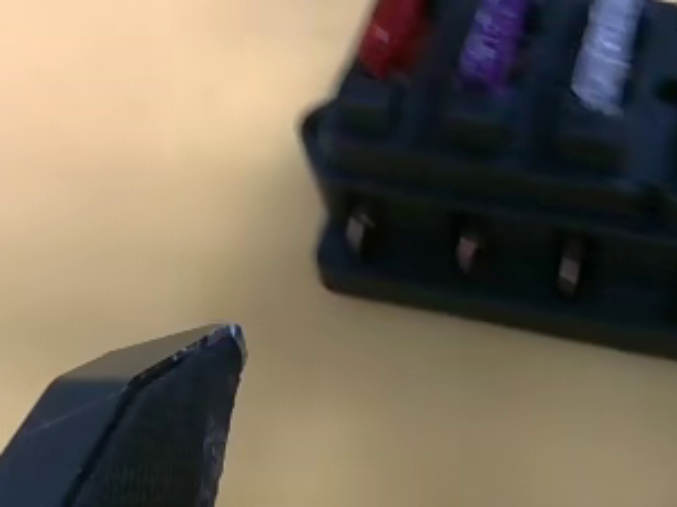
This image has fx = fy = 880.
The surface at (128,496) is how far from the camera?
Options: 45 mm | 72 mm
72 mm
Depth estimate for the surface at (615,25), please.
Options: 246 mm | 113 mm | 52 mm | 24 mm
113 mm
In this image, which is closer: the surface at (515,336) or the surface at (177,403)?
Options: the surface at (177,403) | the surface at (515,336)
the surface at (177,403)
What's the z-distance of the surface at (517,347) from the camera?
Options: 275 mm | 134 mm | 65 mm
134 mm
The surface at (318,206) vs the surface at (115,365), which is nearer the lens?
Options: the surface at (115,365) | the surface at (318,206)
the surface at (115,365)
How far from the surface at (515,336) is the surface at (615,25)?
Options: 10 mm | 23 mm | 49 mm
49 mm
